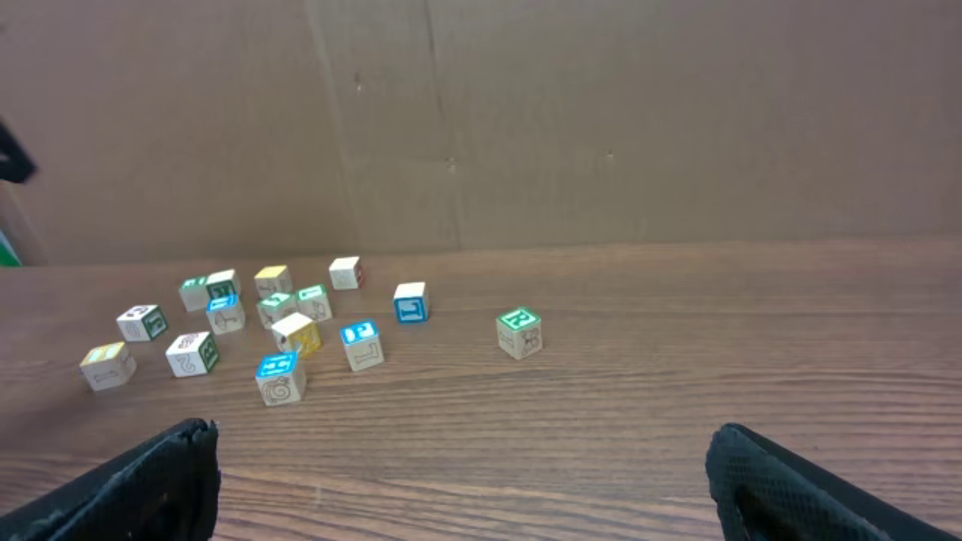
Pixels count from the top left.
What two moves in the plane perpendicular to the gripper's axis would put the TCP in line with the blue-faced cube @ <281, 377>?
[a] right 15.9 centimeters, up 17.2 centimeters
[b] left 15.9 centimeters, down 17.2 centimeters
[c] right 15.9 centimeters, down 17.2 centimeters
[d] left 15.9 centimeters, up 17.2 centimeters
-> b
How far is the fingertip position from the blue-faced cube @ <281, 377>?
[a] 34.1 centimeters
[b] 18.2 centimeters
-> a
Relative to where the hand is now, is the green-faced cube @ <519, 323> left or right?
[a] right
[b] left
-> a
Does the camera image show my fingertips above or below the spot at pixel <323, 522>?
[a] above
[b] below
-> a
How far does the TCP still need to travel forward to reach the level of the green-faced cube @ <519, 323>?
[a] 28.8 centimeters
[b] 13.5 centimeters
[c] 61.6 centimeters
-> a
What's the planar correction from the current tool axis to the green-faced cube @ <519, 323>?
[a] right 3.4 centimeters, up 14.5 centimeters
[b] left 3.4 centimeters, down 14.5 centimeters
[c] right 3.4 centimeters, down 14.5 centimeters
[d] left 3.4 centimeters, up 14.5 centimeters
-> c
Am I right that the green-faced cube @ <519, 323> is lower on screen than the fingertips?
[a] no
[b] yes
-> a
